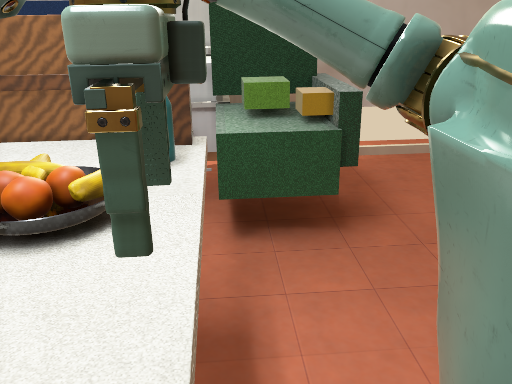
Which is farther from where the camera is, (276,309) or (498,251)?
(276,309)

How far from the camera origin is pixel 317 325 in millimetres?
1912

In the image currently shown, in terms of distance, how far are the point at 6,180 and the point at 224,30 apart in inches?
86.45

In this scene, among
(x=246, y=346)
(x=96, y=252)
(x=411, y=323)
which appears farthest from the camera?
(x=411, y=323)

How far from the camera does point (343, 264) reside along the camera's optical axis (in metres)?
2.384

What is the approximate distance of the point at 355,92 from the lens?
233.0 centimetres

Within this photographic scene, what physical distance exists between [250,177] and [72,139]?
1043 millimetres

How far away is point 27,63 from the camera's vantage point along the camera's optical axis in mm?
1472

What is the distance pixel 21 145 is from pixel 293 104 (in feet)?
6.373

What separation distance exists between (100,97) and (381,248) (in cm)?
247.3

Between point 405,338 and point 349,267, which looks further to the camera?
point 349,267

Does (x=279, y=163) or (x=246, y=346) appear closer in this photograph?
(x=246, y=346)

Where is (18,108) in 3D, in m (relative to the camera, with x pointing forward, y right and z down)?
(1.518, -0.786, -0.276)

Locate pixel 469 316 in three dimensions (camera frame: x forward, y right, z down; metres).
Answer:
(0.385, 0.179, 0.105)

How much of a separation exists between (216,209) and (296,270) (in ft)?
3.096

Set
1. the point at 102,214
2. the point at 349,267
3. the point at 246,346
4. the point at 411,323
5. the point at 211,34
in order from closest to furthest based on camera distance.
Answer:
the point at 102,214 → the point at 246,346 → the point at 411,323 → the point at 349,267 → the point at 211,34

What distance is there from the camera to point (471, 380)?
0.381m

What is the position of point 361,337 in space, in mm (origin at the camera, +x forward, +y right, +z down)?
(1837, 423, 583)

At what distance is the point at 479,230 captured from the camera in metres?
0.349

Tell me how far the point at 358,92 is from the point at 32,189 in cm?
181.7

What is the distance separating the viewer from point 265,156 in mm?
2382

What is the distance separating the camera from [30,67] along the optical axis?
4.844ft

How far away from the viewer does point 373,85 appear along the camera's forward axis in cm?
49.3
